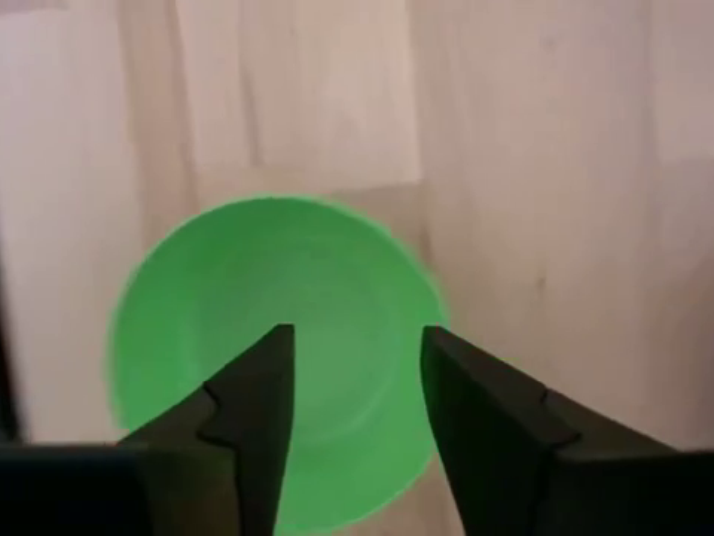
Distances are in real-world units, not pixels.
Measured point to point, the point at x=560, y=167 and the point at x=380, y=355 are 10.5 cm apart.
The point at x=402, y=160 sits 19.7 cm from the camera.
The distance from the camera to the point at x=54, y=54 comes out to 18.7 cm.
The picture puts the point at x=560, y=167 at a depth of 19.9 cm.
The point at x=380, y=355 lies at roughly 20.4 cm from the camera.
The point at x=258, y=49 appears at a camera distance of 19.0 cm.
